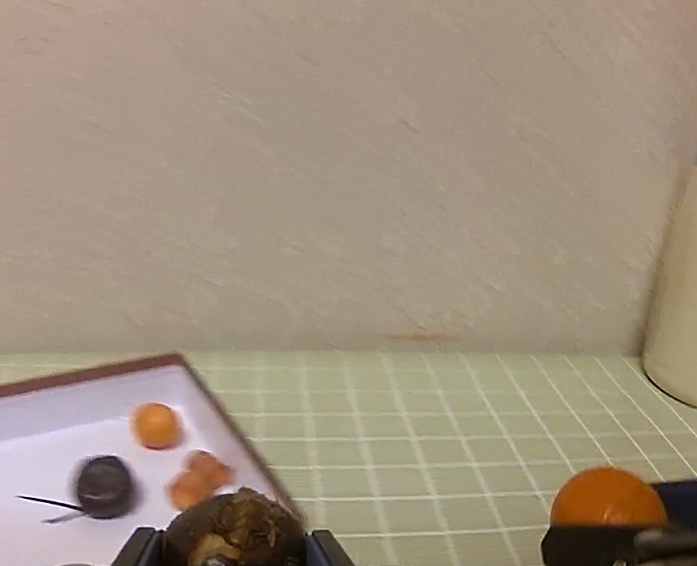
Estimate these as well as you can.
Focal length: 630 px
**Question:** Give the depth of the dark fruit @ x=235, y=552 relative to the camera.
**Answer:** 12.9 centimeters

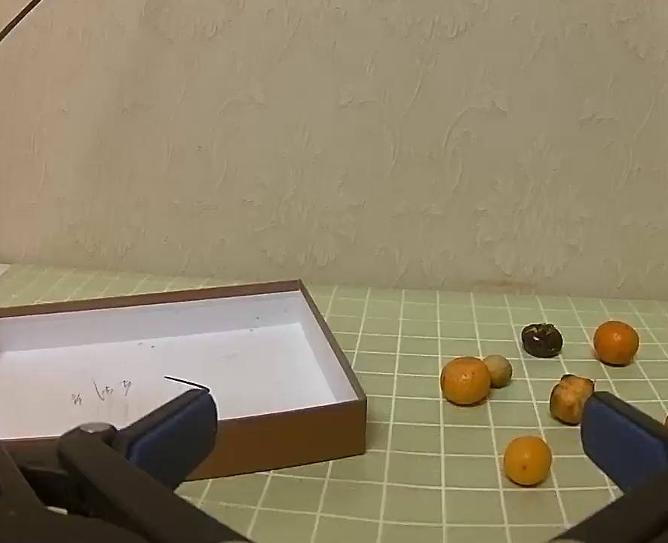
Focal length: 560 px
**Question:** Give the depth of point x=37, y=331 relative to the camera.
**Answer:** 49.2 centimeters

